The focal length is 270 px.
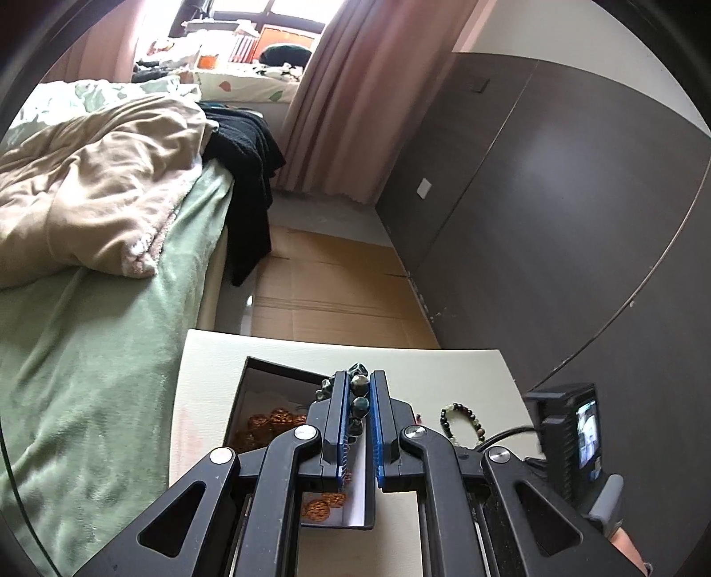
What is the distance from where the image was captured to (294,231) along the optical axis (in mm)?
1215

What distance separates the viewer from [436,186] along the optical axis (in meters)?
1.128

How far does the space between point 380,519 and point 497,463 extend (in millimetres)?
185

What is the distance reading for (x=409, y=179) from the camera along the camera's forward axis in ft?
4.347

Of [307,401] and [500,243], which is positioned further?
[500,243]

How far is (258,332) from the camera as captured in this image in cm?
79.4

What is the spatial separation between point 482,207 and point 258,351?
922 millimetres

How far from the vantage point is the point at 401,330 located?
3.326 feet

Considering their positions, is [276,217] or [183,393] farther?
[276,217]

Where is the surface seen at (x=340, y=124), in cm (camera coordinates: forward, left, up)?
(118.9, 8.9, 95.7)

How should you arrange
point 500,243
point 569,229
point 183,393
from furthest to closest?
point 500,243, point 569,229, point 183,393

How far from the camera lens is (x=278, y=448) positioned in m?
0.071

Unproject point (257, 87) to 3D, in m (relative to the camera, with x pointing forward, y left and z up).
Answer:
(1.003, 0.518, 1.151)

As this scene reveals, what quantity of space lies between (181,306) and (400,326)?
84.6cm

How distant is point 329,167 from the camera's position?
4.477 ft

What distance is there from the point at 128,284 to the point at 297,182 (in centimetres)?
132.3

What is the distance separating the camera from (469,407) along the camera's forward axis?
30.6 centimetres
